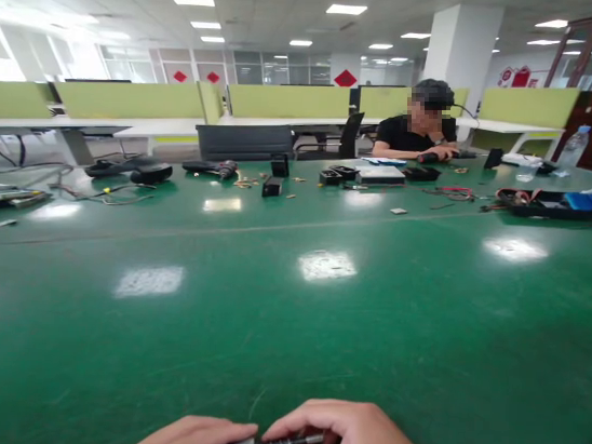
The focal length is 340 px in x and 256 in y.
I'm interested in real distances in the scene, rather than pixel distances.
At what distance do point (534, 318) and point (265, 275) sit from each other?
1.361 ft

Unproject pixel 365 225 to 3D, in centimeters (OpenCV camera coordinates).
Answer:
(16.6, 1.1, 78.9)

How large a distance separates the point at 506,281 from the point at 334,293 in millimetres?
296

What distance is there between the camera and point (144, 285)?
549 mm

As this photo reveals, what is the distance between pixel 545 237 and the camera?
687mm

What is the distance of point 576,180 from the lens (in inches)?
47.97

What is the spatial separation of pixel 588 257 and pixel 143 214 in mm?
1012

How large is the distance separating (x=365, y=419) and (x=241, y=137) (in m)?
1.68

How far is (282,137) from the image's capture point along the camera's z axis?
181.0 cm

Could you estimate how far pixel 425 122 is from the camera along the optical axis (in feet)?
5.46

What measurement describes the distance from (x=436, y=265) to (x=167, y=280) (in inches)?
18.37

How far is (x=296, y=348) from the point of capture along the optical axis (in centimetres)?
40.0

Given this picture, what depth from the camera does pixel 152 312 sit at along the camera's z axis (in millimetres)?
485

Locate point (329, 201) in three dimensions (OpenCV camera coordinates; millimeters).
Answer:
(100, -78, 981)

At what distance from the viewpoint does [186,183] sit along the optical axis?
1.19 m

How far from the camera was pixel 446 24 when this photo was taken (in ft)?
17.30

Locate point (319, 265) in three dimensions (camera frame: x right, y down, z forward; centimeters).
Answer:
(4.4, 10.4, 59.7)

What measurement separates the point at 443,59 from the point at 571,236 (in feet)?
20.44
